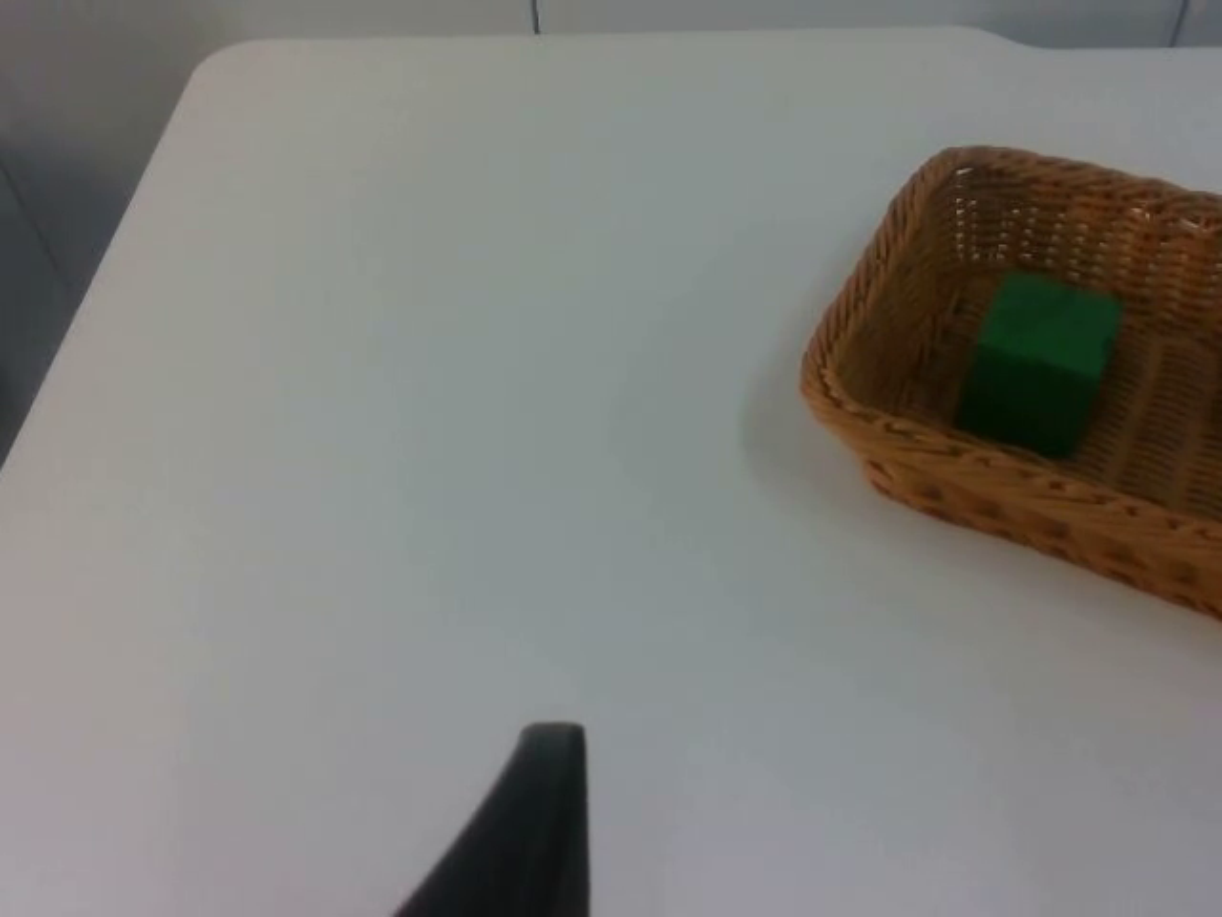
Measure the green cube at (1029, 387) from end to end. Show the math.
Real size ≈ 6.8 cm
Edge pixels: (1011, 444), (1064, 285)
Size in the image = sqrt((1064 - 1011)^2 + (444 - 285)^2) = 168 px
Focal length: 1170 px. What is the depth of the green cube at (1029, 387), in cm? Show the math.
Depth = focal length * real size / size in the image = 1170 * 6.8 / 168 = 47.4 cm
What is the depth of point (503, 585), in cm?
47.3
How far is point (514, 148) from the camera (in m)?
0.663
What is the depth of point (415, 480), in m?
0.510
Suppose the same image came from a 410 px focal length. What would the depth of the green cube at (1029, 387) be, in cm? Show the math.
Depth = focal length * real size / size in the image = 410 * 6.8 / 168 = 16.6 cm
